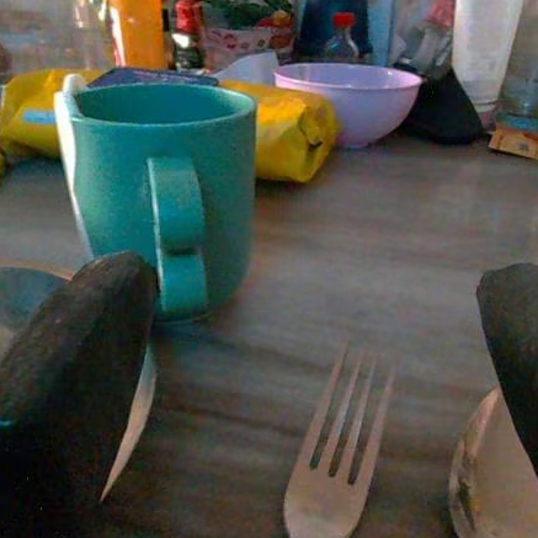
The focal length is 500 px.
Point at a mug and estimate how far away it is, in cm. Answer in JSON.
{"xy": [159, 156], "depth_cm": 17.5}
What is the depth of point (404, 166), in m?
0.452
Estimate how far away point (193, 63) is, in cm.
54.2
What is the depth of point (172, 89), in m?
0.243
